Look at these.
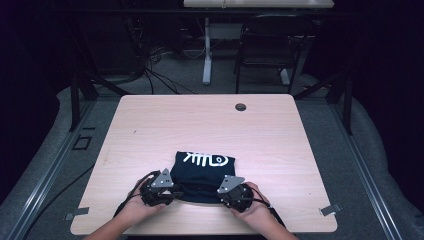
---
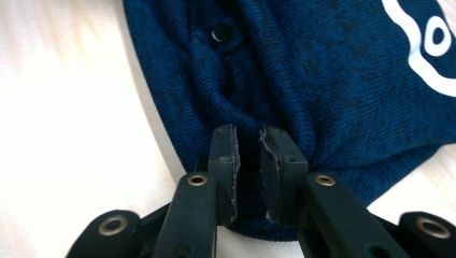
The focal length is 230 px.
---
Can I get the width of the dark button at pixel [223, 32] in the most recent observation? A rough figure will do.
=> ~11 mm
